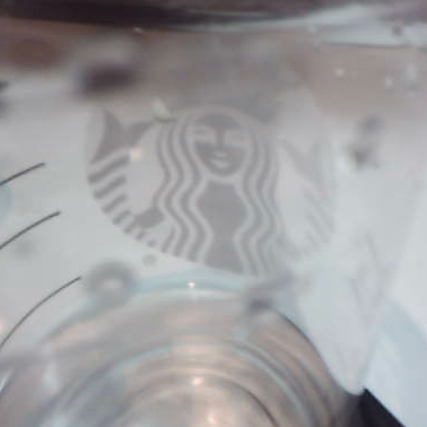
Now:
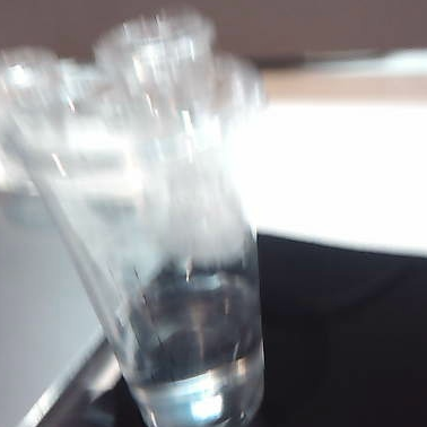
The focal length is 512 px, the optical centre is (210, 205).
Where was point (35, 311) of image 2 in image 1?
out of view
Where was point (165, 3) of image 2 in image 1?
out of view
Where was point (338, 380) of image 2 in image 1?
out of view
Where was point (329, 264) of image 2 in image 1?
out of view
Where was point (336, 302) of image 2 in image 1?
out of view
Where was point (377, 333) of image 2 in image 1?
out of view
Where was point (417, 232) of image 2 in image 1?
out of view
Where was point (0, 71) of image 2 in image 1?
out of view
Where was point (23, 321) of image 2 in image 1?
out of view
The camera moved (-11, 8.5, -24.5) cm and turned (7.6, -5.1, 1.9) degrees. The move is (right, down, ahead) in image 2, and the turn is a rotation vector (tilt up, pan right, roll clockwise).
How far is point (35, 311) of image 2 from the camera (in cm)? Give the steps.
Match in image 1: out of view, so can't triangulate
Depth by eye: about 30.3 cm
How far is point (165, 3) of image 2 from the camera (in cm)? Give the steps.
Match in image 1: out of view, so can't triangulate
Depth by eye: about 66.0 cm
